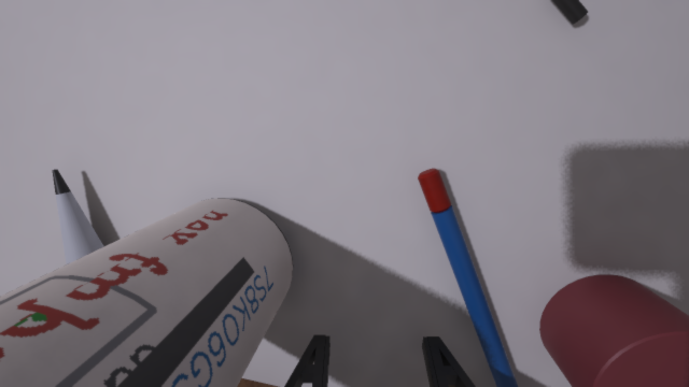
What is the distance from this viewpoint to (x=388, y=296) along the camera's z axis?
13.2cm

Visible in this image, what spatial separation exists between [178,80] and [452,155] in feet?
0.339

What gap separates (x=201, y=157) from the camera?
0.418 ft

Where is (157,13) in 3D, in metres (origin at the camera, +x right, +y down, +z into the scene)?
(-0.066, -0.064, 0.117)

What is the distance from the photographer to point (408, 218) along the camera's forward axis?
0.124 metres

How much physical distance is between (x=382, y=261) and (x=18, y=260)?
0.533ft

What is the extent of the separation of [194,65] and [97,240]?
0.081 metres

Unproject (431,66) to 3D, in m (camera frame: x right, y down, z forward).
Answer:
(0.029, -0.043, 0.111)

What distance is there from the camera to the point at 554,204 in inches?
4.60

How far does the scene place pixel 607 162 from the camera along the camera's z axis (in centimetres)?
11.2

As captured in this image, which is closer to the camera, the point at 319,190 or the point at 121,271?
the point at 121,271

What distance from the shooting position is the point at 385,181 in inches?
4.79

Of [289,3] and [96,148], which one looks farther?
[96,148]

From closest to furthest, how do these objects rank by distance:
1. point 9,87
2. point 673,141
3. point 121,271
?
1. point 121,271
2. point 673,141
3. point 9,87

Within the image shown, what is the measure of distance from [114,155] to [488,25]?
145mm

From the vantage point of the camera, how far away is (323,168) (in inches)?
4.84

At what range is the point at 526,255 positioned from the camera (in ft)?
0.400
